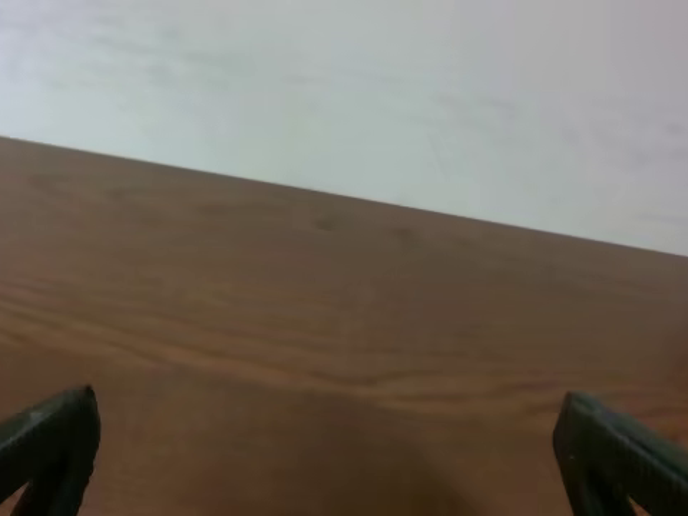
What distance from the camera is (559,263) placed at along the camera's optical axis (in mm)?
560

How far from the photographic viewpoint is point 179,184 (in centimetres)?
56.2

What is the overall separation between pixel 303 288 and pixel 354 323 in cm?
6.1

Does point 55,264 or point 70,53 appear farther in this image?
point 70,53

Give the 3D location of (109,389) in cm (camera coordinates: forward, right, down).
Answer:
(29.3, -15.1, 8.4)

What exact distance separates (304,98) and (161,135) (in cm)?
19.0

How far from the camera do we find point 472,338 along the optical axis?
1.338 feet

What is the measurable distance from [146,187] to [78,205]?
0.273ft

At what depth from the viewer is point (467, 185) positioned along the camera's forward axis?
600 millimetres

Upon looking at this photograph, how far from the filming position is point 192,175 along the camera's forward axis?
23.18 inches

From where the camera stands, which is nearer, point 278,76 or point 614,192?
point 278,76

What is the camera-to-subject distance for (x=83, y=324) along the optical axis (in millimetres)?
336

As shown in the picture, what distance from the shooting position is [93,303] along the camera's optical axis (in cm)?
35.8

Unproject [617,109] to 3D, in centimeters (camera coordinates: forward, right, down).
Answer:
(54.7, 31.6, -17.2)

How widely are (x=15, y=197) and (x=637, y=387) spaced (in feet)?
2.020

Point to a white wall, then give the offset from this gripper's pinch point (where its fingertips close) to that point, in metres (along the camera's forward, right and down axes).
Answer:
(374, 101), offset (0.456, 0.040, -0.220)

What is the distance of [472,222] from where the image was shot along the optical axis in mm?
613

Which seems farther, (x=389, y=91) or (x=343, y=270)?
(x=389, y=91)
